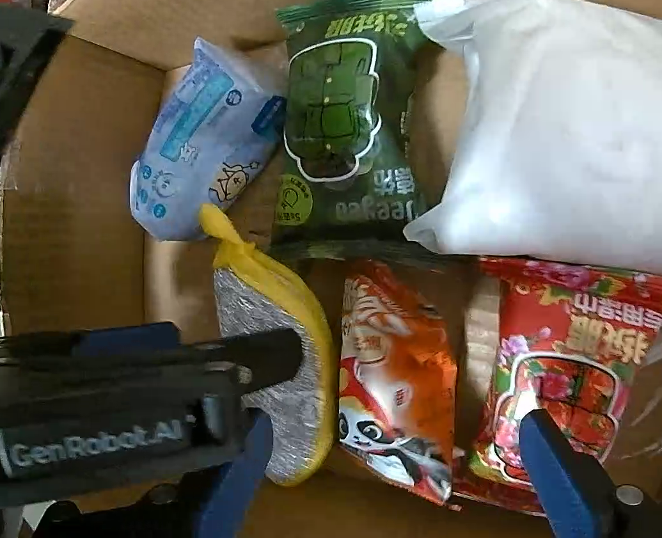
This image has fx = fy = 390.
Input: Estimate the distance that separates the spot at pixel <273, 501> and the spot at pixel <314, 160>. (Unit: m) A rough figure will do. Leave out the unit.
Output: 0.16
Input: I want to know how far the spot at pixel <592, 320> is from the camera. (Unit: m) A rough figure will do. Leave out the unit.
Output: 0.11
Input: How far back from the lens is the spot at pixel <314, 160>? (Unit: m) A rough figure will do. Leave out the unit.
Output: 0.15
Input: Depth reading at the spot at pixel <555, 148>? (Unit: m) A rough figure will do. Leave out the unit.
Output: 0.09
Input: Check whether the distance from the camera to the spot at pixel <656, 130> exceeds 0.2 m. (yes/no)
Output: No
Input: Which one's nearer, the spot at pixel <273, 501> or the spot at pixel <529, 289>?
Output: spot at pixel <529, 289>
Input: how far apart the spot at pixel <529, 289> and the spot at pixel <555, 148>
(Unit: m) A rough figure will do. Leave out the unit.
Output: 0.05
